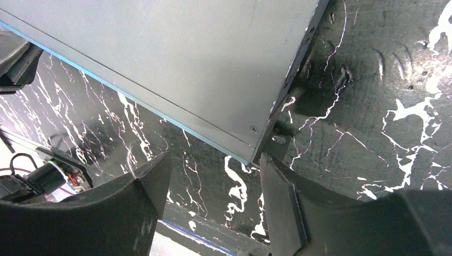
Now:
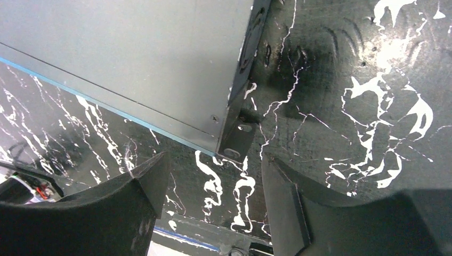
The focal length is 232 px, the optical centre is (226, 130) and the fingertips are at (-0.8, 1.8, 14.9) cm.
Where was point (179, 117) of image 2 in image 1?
[217, 123]
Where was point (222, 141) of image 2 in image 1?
[257, 151]
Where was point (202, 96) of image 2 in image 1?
[244, 106]
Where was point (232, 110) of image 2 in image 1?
[271, 122]
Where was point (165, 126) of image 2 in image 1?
[201, 130]
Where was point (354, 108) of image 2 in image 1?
[395, 131]
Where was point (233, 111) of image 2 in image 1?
[271, 123]
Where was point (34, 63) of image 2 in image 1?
[89, 62]
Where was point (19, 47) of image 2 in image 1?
[78, 47]
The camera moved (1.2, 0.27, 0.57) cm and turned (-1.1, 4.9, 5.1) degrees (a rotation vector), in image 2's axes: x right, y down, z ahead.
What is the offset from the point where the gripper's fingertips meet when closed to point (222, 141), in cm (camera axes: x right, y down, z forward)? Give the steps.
Same point in image 1: (257, 151)
Lens distortion: small
Without the rotation = (257, 151) rotated by (1.1, -4.9, -5.1) degrees = (239, 144)
Disparity in x = 239 − 222 = 17 px
Pixels from centre = 239 − 226 = 13 px
Depth = (focal length × move right − pixels from centre × move ahead) ÷ disparity = (232 × 1.2 − 13 × 0.57) ÷ 17 = (278.4 − 7.41) ÷ 17 = 270.99 ÷ 17 = 15.9 cm
Right of the camera = (x − centre x) × depth ÷ focal length = (222 − 226) × 15.9 ÷ 232 = -0.3 cm
Down from the camera = (y − centre y) × depth ÷ focal length = (141 − 130) × 15.9 ÷ 232 = 0.8 cm
From the fingertips = (right, down, depth) − fingertips = (-0.3, 0.8, 15.9) − (-0.8, 1.8, 14.9) = (0.5, -1.0, 1.0) cm
Between the fingers? maybe
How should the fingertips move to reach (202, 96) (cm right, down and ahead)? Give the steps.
Same point in image 1: (244, 106)
Lens distortion: small
Without the rotation = (244, 106) rotated by (1.1, -4.9, -5.1) degrees = (222, 101)
Disparity in x = 222 − 202 = 20 px
Pixels from centre = 222 − 226 = -4 px
Depth = (focal length × move right − pixels from centre × move ahead) ÷ disparity = (232 × 1.2 − (-4) × 0.57) ÷ 20 = (278.4 − (-2.28)) ÷ 20 = 280.68 ÷ 20 = 14.0 cm
Right of the camera = (x − centre x) × depth ÷ focal length = (202 − 226) × 14.0 ÷ 232 = -1.4 cm
Down from the camera = (y − centre y) × depth ÷ focal length = (96 − 130) × 14.0 ÷ 232 = -2.1 cm
From the fingertips = (right, down, depth) − fingertips = (-1.4, -2.1, 14.0) − (-0.8, 1.8, 14.9) = (-0.6, -3.9, -0.9) cm
Between the fingers? no
